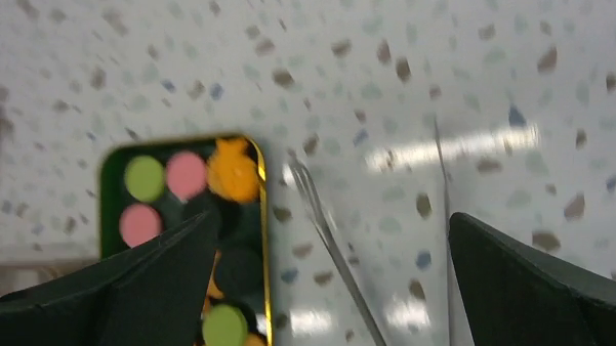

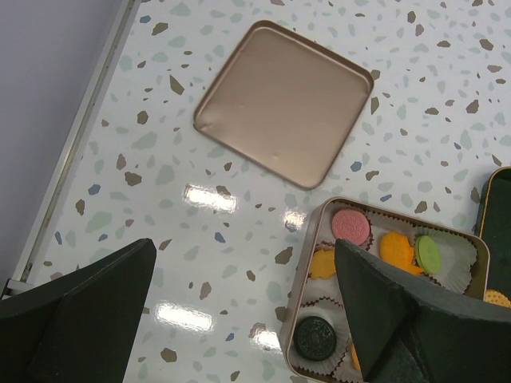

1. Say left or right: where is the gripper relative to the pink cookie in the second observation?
Left.
